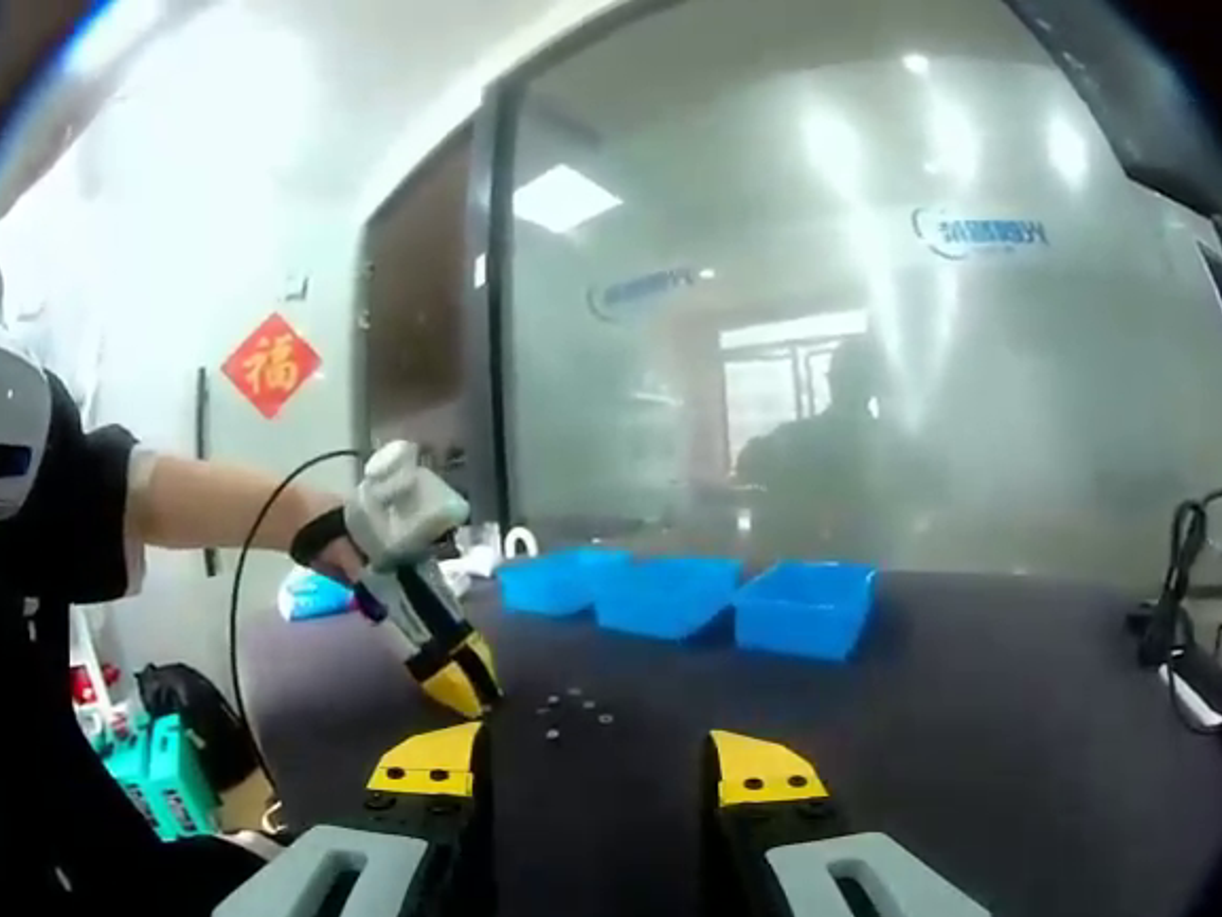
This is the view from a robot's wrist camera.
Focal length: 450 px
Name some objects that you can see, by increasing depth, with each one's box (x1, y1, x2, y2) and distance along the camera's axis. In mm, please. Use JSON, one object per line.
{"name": "blue plastic bin", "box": [735, 561, 877, 661], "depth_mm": 342}
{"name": "blue plastic bin", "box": [597, 559, 741, 640], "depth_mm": 433}
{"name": "blue plastic bin", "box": [498, 546, 629, 616], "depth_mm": 543}
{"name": "blue and white package", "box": [277, 565, 354, 621], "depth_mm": 547}
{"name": "red diamond paper decoration", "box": [222, 313, 322, 419], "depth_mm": 1334}

